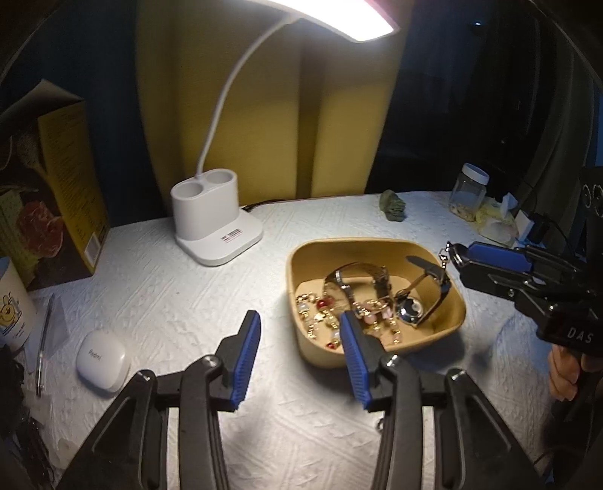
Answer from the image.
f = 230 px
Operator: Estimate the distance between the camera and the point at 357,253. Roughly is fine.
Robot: Around 0.24 m.
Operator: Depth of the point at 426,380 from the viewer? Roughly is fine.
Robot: Around 0.07 m.
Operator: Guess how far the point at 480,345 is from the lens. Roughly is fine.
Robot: Around 0.20 m.
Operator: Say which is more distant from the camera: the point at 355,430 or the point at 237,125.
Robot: The point at 237,125.
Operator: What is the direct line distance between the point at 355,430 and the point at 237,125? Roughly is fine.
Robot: Around 0.36 m.
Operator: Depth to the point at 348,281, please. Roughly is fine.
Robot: Around 0.25 m.
